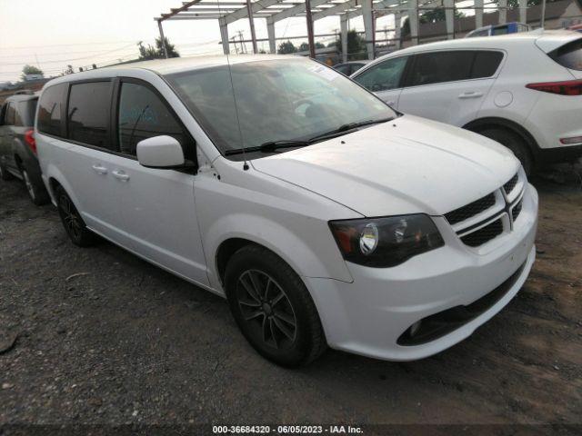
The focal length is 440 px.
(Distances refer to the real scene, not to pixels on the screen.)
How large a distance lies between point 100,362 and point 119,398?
438 mm

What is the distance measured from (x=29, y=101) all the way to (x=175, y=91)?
16.6 ft

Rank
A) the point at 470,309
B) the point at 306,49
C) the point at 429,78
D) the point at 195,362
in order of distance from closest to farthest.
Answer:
1. the point at 470,309
2. the point at 195,362
3. the point at 429,78
4. the point at 306,49

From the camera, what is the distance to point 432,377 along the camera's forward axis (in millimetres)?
2396

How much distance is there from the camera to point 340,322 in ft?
6.93

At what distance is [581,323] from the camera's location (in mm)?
2672

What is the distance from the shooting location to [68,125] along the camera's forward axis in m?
4.16

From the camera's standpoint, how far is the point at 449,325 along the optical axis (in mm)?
2123

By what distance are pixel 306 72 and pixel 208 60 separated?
77cm

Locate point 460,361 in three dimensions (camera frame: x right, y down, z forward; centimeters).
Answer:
(96, 82, 248)

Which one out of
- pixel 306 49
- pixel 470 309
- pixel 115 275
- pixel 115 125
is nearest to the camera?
pixel 470 309

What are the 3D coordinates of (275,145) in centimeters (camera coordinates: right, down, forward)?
(-9, -43, 260)

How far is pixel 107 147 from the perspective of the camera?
11.4 ft

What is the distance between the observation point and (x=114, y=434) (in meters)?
2.25

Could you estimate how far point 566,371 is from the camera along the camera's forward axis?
232 cm

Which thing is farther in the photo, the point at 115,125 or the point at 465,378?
the point at 115,125

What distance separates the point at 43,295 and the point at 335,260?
308 cm

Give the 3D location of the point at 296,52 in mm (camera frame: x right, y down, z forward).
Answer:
(252, -7065, 18562)

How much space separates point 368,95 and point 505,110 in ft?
6.37

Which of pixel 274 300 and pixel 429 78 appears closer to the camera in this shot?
pixel 274 300

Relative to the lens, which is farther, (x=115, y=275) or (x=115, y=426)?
(x=115, y=275)

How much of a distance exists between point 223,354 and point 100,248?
270 cm

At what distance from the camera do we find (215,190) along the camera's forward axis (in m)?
2.50
